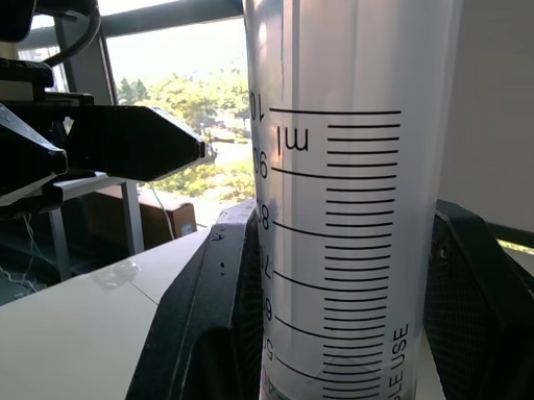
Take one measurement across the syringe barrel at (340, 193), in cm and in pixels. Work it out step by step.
True size ~ 3.0 cm
Edge pixels: (257, 193), (436, 193)
Apparent size = 436 - 257 = 179 px
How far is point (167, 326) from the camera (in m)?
0.061
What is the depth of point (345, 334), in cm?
7.0
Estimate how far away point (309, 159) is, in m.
0.062
